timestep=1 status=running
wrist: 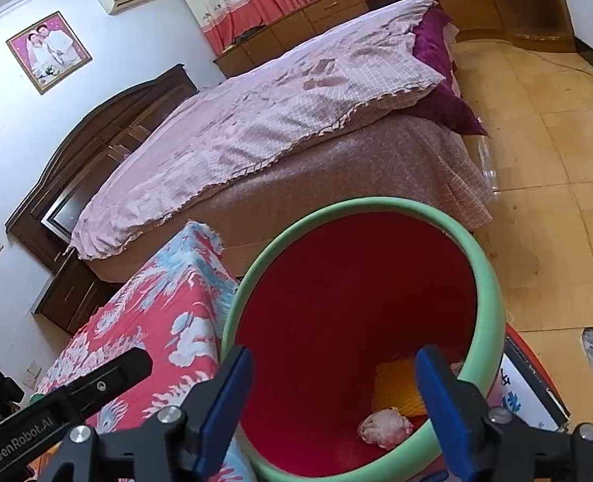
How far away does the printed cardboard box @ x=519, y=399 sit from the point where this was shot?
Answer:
0.29 meters
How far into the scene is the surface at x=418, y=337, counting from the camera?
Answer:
0.38 meters
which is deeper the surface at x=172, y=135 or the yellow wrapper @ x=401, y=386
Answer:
the surface at x=172, y=135
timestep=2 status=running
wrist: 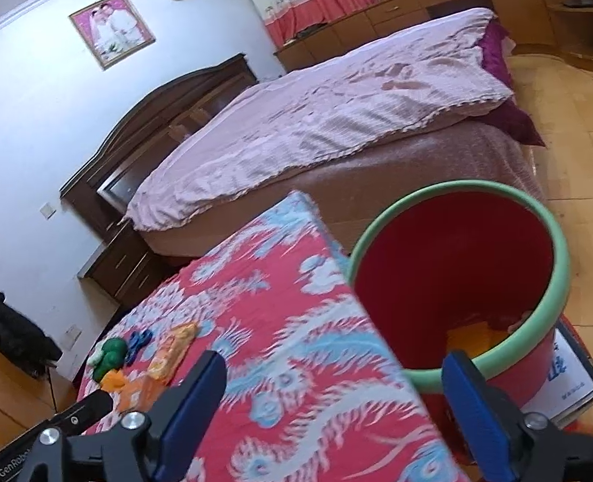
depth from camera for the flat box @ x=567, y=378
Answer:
0.30 meters
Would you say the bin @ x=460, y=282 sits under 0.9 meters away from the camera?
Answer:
yes
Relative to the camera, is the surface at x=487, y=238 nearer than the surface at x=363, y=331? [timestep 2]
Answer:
no
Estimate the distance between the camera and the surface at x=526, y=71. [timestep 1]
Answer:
1.30 meters
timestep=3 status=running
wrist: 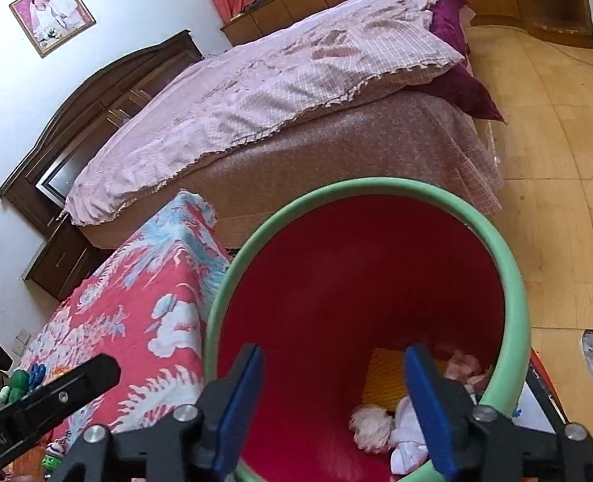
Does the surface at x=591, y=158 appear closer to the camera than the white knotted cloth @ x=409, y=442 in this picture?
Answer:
no
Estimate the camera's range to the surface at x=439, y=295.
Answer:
0.30 meters
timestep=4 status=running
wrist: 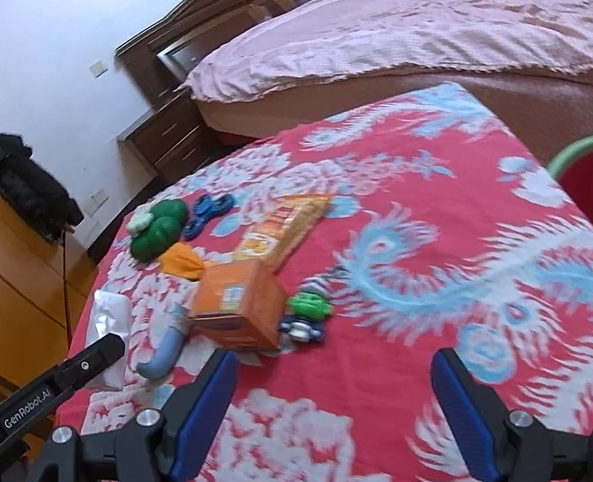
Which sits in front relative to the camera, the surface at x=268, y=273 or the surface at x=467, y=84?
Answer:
the surface at x=268, y=273
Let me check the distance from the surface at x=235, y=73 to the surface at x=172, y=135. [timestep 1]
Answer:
1.68 meters
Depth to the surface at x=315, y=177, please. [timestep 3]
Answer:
0.67 meters
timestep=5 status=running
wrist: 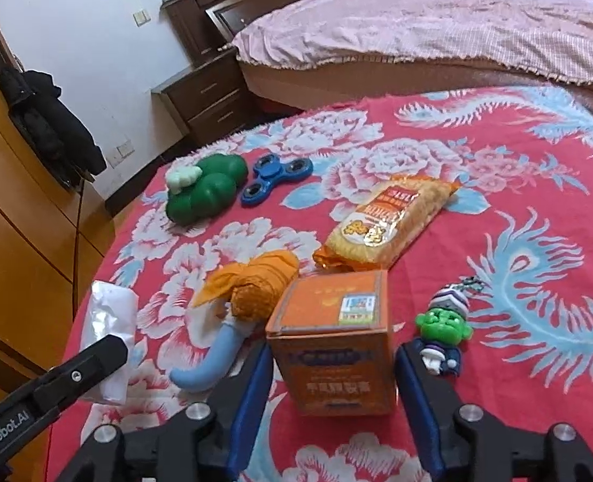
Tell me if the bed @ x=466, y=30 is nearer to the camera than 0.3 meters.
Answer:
no
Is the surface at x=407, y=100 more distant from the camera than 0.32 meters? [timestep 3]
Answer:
yes
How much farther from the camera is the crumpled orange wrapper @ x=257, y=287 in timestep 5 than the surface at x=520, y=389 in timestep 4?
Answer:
0.06 meters
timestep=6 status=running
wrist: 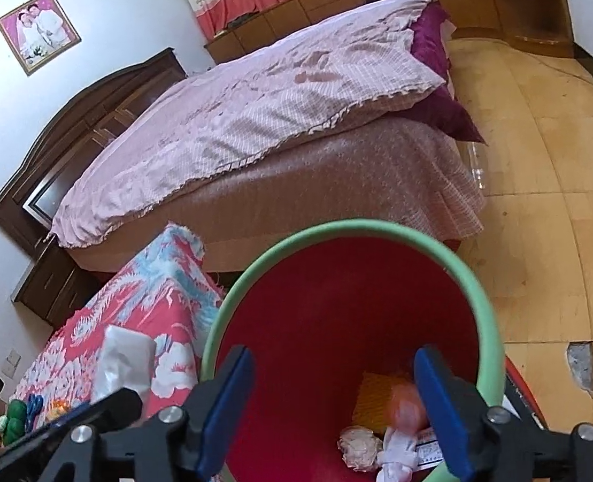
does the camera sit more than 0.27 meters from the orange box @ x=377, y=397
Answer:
yes
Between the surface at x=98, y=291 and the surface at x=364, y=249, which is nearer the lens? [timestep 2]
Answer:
the surface at x=364, y=249
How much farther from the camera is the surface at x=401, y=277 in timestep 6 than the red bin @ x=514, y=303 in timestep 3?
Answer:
0.13 meters
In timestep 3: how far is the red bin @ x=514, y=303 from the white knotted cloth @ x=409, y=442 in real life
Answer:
0.22 meters
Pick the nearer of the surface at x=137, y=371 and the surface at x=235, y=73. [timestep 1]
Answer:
the surface at x=137, y=371
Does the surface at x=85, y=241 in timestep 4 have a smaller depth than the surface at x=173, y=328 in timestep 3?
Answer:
no
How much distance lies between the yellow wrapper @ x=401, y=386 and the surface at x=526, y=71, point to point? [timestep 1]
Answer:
1.84 meters
